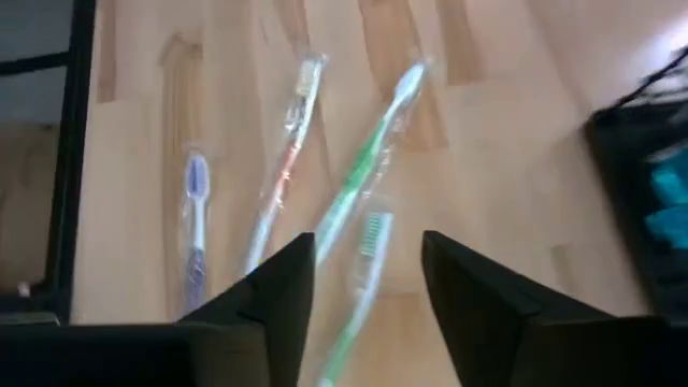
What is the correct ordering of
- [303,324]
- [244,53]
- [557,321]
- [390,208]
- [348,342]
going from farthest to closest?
[244,53], [390,208], [348,342], [303,324], [557,321]

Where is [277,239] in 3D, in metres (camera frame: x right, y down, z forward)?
(-0.043, 0.033, 0.238)

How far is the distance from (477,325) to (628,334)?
36mm

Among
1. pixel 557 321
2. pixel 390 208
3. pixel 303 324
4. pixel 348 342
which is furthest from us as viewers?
pixel 390 208

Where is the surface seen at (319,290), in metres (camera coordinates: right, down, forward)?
(-0.014, 0.065, 0.227)

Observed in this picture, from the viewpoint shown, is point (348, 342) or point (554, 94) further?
point (554, 94)

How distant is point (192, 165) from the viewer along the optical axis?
0.25 m

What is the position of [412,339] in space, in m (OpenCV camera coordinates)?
(0.044, 0.092, 0.216)

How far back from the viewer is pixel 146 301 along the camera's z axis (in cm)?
23.2

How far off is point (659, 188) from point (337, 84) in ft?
0.73

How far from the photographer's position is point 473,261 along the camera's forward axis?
83mm

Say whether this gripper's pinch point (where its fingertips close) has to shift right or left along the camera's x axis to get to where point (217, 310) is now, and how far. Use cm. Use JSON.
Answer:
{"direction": "left", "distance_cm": 3.2}

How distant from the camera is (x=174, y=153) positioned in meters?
0.26

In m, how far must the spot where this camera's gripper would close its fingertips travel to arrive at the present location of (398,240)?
0.13

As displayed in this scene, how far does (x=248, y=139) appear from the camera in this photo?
0.26 meters

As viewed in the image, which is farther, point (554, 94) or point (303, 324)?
point (554, 94)

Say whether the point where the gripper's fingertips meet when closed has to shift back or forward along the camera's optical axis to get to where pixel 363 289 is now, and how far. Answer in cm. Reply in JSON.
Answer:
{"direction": "forward", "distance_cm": 11.7}

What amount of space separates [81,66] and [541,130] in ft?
1.22

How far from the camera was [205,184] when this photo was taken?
24.9cm

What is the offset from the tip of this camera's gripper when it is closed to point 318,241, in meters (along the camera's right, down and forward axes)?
(-0.026, 0.016, 0.126)

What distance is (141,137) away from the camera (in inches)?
10.60

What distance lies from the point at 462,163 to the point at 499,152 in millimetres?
28

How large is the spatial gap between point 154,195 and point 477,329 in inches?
9.66

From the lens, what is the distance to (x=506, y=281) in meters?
0.07

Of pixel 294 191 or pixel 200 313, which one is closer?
pixel 200 313

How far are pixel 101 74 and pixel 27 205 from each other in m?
0.12

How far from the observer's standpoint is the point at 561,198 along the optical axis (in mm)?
236
